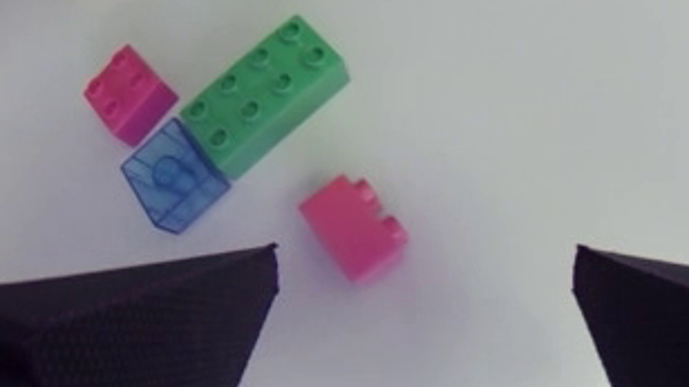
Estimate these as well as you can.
The distance from the long green brick at 267,95 to the surface at 647,57 is 16 centimeters.
Of the long green brick at 267,95 and the surface at 211,309, the one in front from the camera's view is the surface at 211,309.
The range from the camera to the surface at 267,112 is 19 centimeters.
The surface at 414,265 has a depth from the camera of 19 centimeters.
Of the surface at 647,57 and the surface at 620,303, the one farther from the camera is the surface at 647,57.
The distance separating the surface at 414,265 and the surface at 620,303 is roughly 10 centimeters.
The surface at 354,247 sits 17 centimeters from the camera.
